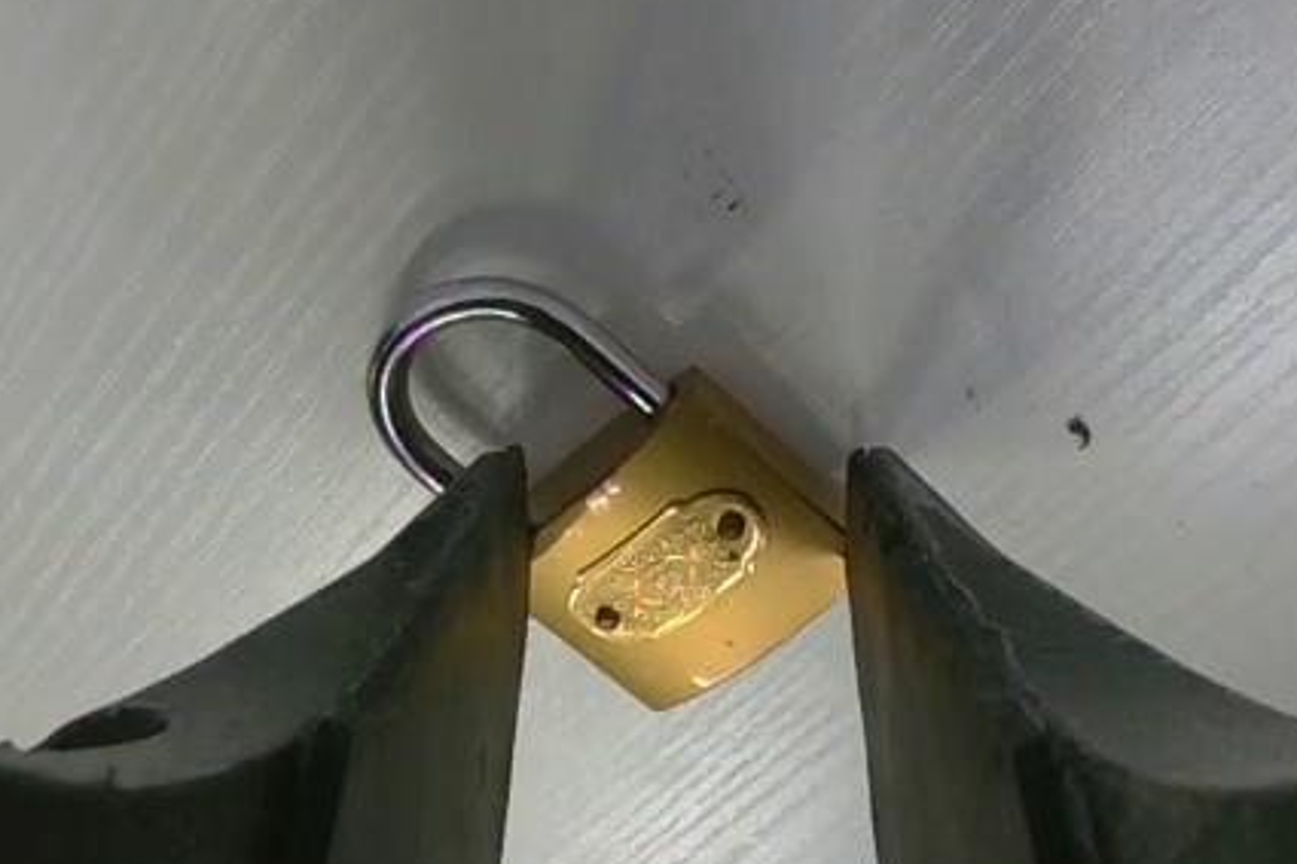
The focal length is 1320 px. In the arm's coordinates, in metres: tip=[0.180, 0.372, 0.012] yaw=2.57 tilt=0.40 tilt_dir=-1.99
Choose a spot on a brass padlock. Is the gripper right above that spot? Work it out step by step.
Brass padlock: pixel (697, 572)
Spot straight below the gripper: (687, 469)
Gap right in the picture ≈ 0.001 m
Gap up in the picture ≈ -0.013 m
Picture right, in the arm's axes = (cos(yaw), sin(yaw)) = (cos(2.57), sin(2.57)) = (-0.841, 0.541)
Picture up, in the arm's axes = (-sin(yaw), cos(yaw)) = (-0.541, -0.841)
Move = gap right * picture right + gap up * picture up = 0.001 * (-0.841, 0.541) + (-0.013) * (-0.541, -0.841) = (0.006, 0.011) m
Target = tip + move = (0.180, 0.372) + (0.006, 0.011) = (0.186, 0.383) m
Distance to move = sqrt(0.006^2 + 0.011^2) = 0.013 m
Lined up (within 0.02 m)? 0.013 < 0.02, so yes
